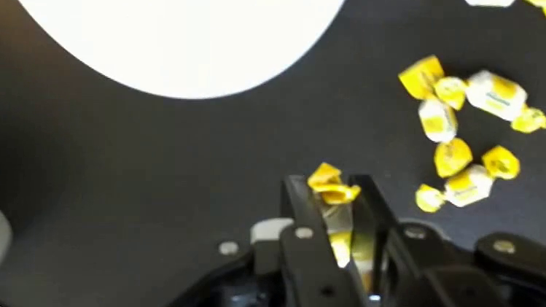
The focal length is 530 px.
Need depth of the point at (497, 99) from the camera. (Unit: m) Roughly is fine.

Depth: 0.27 m.

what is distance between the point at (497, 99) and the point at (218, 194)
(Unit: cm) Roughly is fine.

Roughly 18 cm in a straight line.

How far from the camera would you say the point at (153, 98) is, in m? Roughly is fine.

0.34 m or so.

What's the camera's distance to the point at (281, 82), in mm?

The camera is 310 mm from the point at (281, 82).

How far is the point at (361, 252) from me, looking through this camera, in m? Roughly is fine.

About 0.15 m from the camera.

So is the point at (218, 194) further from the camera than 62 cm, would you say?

no

